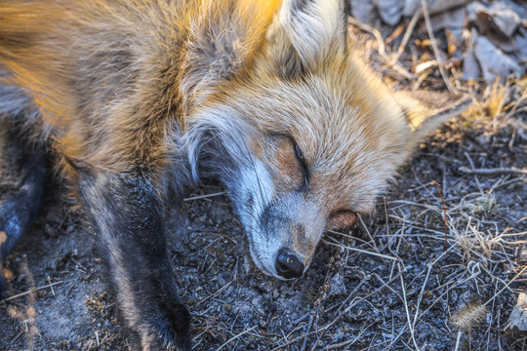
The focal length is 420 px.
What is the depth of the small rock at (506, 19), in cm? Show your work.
Edges: (491, 6), (516, 29)
Physical size ≈ 33.7 cm
Size in the image = √((516 - 491)² + (29 - 6)²) = 34 px
Distance from the camera = focal length · physical size / size in the image = 420 · 33.7 / 34 = 416.3 cm
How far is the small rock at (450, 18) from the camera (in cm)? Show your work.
Edges: (431, 25), (465, 16)
Physical size ≈ 36.5 cm
Size in the image = √((465 - 431)² + (25 - 16)²) = 35 px
Distance from the camera = focal length · physical size / size in the image = 420 · 36.5 / 35 = 438.0 cm
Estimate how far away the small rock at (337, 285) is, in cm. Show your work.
Edges: (338, 272), (338, 295)
Physical size ≈ 14.0 cm
Size in the image = 295 - 272 = 23 px
Distance from the camera = focal length · physical size / size in the image = 420 · 14.0 / 23 = 255.7 cm
